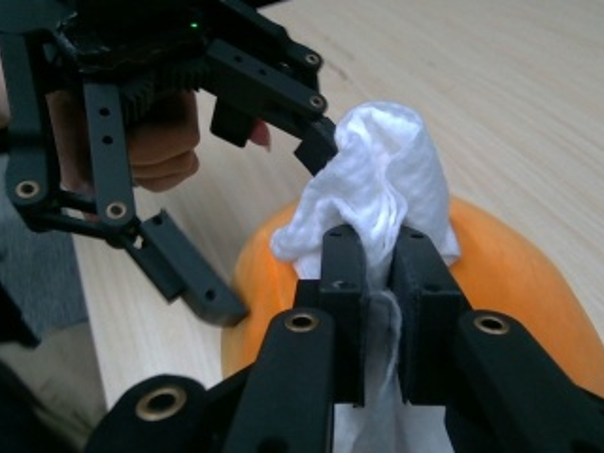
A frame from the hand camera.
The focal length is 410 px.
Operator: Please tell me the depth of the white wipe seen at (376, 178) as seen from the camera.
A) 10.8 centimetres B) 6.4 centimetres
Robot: A
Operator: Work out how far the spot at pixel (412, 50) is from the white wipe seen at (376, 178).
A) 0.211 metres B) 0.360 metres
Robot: B
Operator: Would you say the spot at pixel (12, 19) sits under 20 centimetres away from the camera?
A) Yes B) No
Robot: A
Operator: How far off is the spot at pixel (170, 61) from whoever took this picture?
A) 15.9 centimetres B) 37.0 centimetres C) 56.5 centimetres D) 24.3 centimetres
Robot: A
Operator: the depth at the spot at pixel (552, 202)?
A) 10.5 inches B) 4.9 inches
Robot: A
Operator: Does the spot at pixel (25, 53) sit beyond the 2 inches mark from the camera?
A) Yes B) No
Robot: A
